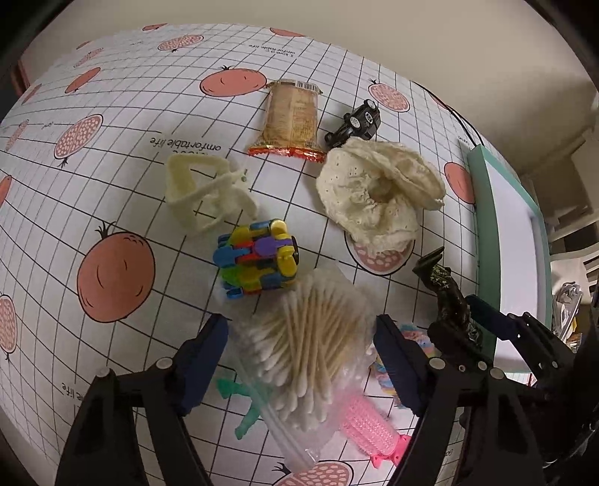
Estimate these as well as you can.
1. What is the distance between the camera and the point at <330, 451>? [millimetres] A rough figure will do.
119 millimetres
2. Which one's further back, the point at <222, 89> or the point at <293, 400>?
the point at <222, 89>
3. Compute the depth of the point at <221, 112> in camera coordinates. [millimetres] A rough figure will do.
168 millimetres
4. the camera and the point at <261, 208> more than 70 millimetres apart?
yes
